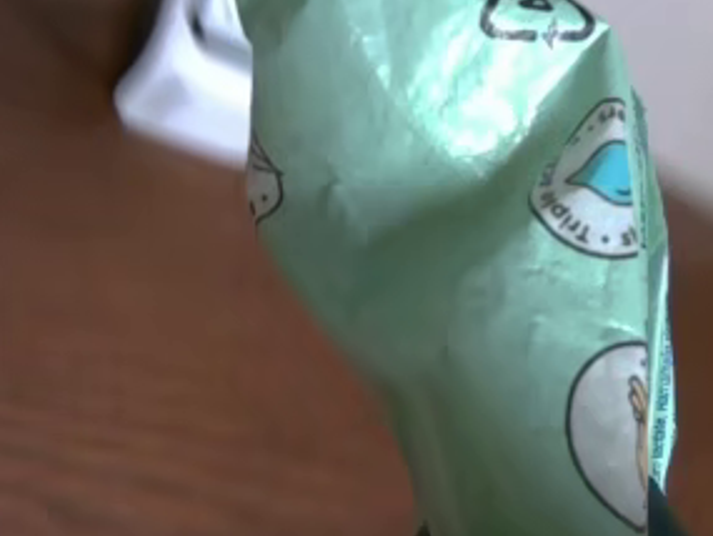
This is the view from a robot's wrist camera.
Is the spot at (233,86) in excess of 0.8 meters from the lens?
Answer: no
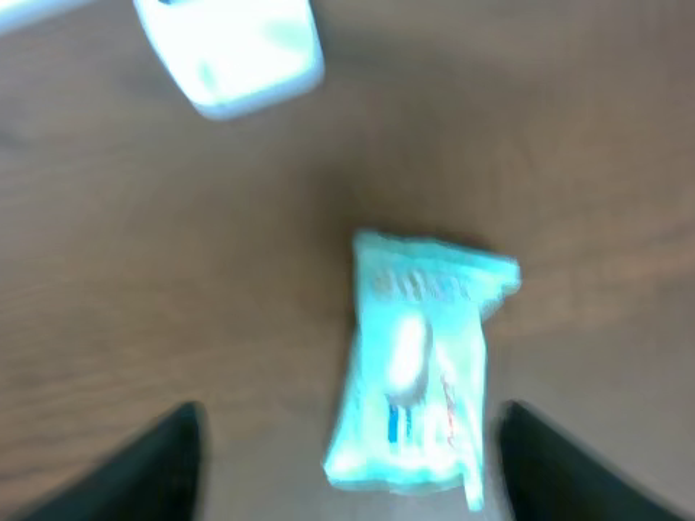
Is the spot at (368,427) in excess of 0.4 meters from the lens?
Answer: no
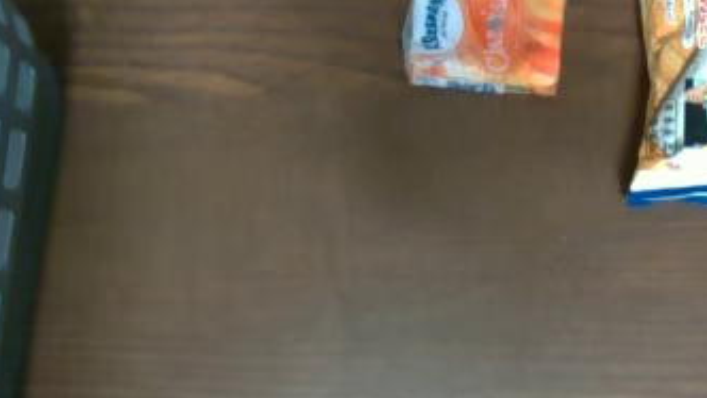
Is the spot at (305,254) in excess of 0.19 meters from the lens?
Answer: yes
